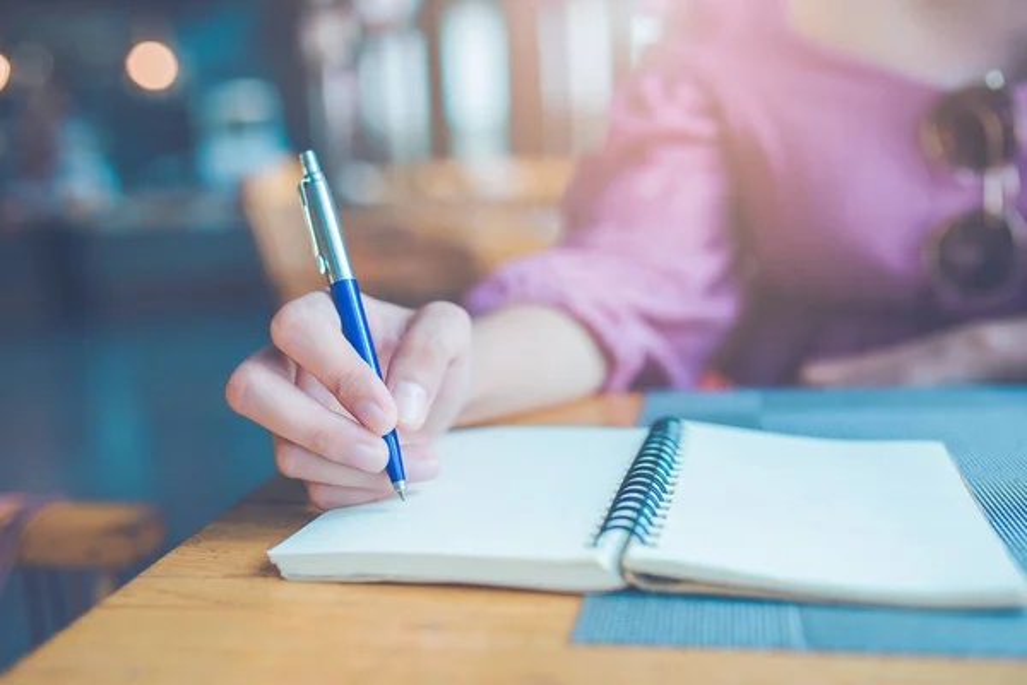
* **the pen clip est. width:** 4 mm
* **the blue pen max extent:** 131 mm
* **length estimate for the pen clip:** 36 mm
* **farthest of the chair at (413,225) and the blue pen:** The chair
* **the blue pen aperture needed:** 10 mm
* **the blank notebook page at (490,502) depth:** 562 mm
